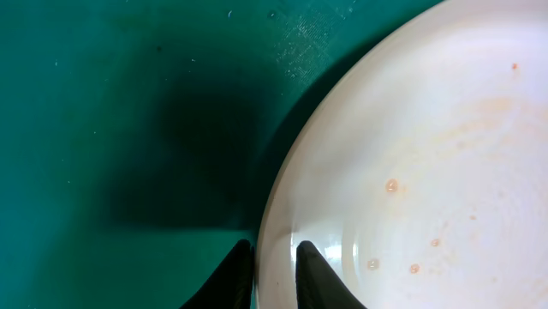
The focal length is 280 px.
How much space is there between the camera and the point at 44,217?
0.10 metres

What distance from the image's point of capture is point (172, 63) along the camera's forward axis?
0.300ft

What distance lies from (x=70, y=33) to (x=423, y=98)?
12.2 centimetres

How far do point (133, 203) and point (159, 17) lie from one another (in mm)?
65

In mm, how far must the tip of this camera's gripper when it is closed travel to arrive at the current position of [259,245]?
13

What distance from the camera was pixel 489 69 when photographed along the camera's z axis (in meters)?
0.10

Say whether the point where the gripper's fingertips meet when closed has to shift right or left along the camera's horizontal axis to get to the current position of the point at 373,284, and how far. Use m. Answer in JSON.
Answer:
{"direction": "right", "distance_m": 0.043}

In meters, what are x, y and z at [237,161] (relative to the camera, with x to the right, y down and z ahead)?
(-0.014, 0.002, 0.102)

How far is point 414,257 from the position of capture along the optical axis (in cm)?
12.0

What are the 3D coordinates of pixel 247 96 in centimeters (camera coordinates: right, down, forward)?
(-1.0, -2.0, 9.7)

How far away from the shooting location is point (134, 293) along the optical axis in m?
0.11

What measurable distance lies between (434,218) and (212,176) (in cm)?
9.4

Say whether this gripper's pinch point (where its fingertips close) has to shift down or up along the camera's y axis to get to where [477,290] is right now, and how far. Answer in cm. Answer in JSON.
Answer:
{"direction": "down", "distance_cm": 3.0}

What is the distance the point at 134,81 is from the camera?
0.09 m

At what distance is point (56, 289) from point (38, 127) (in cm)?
6.2

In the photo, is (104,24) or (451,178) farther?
(451,178)

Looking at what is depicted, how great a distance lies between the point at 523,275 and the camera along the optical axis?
132 millimetres

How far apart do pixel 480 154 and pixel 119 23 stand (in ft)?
0.47

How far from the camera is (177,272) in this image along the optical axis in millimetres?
110

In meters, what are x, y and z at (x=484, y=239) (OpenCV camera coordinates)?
(0.094, 0.038, 0.124)

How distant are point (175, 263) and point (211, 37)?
8.5 cm

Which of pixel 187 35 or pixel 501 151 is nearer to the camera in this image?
pixel 187 35

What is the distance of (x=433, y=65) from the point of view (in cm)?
10.1

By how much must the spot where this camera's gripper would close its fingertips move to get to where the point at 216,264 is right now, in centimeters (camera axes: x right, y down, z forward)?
(-2.3, 1.0, 1.5)
